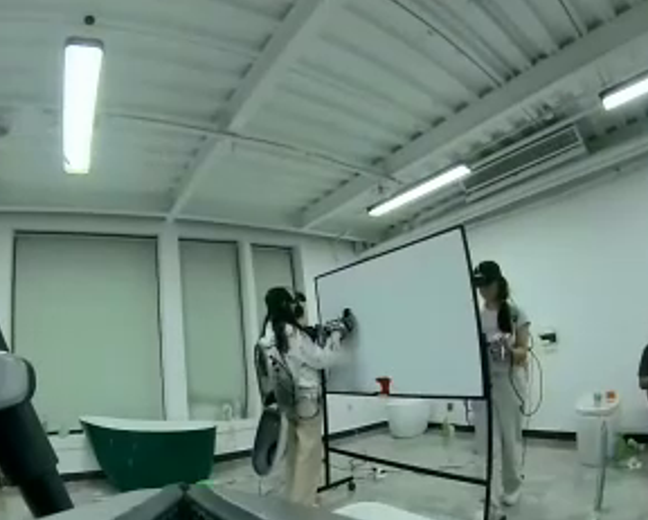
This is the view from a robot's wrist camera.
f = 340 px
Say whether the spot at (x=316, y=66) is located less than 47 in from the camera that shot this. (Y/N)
N
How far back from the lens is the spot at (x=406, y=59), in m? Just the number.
2.712
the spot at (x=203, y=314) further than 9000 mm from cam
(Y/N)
N
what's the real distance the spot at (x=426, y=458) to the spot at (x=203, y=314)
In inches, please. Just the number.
128.7
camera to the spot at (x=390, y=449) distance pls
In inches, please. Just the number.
168.6
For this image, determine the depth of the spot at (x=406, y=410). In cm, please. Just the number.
484.1
